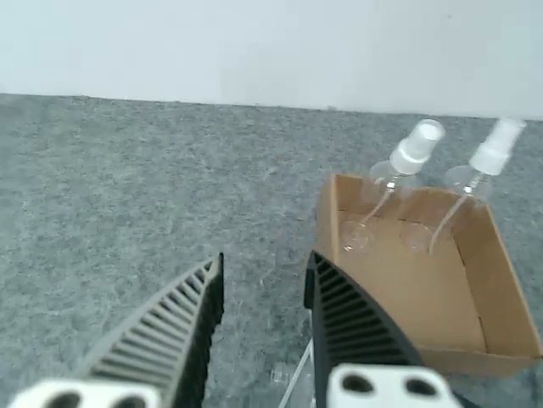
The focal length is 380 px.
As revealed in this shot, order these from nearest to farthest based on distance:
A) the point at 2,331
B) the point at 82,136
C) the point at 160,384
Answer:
1. the point at 160,384
2. the point at 2,331
3. the point at 82,136

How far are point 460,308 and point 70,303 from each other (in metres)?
0.357

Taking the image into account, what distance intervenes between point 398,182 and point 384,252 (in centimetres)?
9.5

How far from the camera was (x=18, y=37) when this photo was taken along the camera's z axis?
44.7cm

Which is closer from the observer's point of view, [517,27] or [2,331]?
[2,331]

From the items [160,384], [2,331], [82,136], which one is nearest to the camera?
[160,384]

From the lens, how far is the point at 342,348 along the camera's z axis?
0.085m

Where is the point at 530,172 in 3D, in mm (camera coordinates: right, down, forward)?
(354, -46, 522)

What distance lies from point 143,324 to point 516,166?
22.64 inches

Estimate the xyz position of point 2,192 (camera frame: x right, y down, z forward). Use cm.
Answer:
(-26.8, -1.5, 38.4)

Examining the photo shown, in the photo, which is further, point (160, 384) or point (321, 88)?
point (321, 88)

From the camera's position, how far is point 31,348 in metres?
0.297

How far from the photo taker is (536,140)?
0.565 m

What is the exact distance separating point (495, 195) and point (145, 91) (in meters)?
0.476

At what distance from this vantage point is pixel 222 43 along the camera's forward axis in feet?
1.575

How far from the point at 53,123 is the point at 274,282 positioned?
1.063 feet

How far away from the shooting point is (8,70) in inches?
18.69

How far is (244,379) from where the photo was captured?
302 millimetres

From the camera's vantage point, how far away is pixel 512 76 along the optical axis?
56.0 cm

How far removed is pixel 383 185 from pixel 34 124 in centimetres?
40.0

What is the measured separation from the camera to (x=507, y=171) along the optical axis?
1.697ft

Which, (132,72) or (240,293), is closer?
(240,293)

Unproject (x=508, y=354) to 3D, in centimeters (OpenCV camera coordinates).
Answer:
(20.0, 12.4, 32.1)
